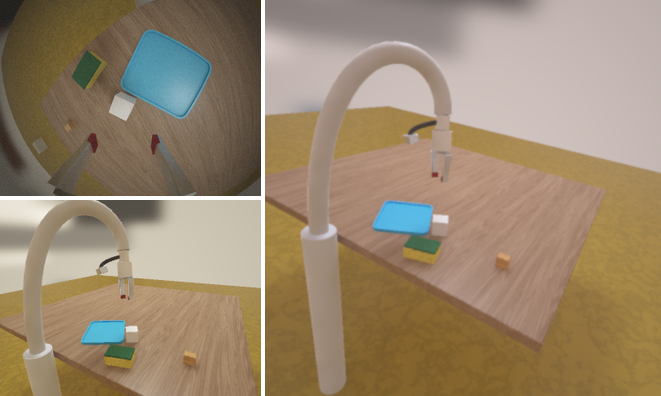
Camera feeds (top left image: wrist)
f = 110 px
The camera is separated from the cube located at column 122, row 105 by 9.3 inches.
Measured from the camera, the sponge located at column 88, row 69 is 9.6 inches away.
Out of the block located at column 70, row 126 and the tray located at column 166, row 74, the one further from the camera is the block.
